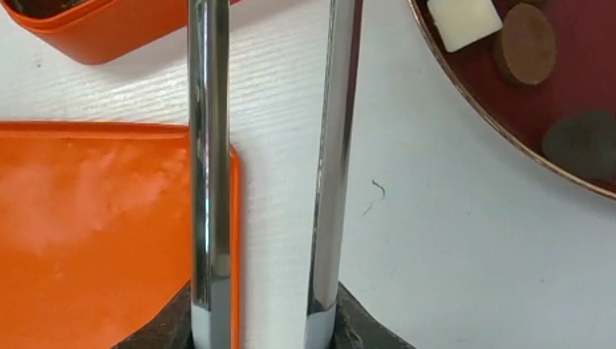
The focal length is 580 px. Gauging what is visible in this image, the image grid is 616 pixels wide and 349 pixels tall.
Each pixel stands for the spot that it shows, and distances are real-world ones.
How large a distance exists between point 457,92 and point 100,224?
0.198 meters

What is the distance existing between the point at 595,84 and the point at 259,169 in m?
0.171

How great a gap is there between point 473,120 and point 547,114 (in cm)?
3.5

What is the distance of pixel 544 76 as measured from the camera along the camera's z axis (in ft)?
0.916

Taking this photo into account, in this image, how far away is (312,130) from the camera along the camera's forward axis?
30.1 centimetres

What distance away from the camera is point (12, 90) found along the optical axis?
30.8cm

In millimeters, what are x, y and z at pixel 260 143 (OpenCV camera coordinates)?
(-25, -15, 301)

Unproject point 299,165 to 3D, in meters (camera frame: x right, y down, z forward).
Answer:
(-0.005, -0.004, 0.299)

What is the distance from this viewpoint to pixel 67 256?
0.975ft

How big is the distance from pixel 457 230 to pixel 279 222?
0.090 m

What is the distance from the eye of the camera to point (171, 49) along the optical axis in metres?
0.306

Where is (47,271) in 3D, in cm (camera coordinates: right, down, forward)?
(-14.1, 5.2, 29.7)

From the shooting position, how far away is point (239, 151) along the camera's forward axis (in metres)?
0.301

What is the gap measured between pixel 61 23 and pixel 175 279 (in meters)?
0.135

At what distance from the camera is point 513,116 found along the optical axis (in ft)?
0.952

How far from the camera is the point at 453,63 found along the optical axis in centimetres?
28.7

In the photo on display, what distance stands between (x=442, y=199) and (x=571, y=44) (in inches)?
3.84

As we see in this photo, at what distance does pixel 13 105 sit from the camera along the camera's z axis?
307 millimetres
